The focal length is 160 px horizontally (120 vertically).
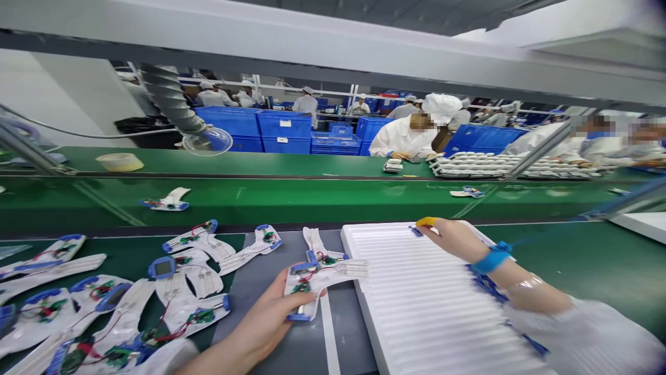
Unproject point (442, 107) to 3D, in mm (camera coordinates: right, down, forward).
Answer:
(639, -603, 890)

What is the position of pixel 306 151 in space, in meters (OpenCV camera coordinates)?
(-0.255, -0.639, 2.052)

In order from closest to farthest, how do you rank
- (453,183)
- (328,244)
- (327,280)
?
(327,280) → (328,244) → (453,183)

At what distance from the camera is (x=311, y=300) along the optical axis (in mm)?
220

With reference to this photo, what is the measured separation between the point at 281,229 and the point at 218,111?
70.22 inches

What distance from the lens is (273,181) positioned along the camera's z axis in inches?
38.05

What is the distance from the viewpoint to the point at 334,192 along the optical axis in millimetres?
1191

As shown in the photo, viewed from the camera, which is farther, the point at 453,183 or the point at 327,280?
the point at 453,183

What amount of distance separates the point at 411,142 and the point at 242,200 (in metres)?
1.27

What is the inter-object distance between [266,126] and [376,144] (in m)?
1.19

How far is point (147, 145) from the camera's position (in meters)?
1.64

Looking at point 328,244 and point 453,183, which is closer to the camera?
point 328,244

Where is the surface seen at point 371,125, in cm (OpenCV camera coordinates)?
(52.4, -99.2, 187.2)

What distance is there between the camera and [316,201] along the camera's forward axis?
3.797 ft

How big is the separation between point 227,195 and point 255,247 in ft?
2.18

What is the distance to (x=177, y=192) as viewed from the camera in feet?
1.88

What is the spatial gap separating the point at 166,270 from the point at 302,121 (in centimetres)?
185.1

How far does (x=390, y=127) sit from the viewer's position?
1137 millimetres

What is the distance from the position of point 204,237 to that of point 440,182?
1.12 meters

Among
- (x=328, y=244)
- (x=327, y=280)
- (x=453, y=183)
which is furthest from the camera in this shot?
(x=453, y=183)

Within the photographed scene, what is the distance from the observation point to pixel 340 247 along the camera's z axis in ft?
1.34

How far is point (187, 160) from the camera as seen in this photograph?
3.077ft
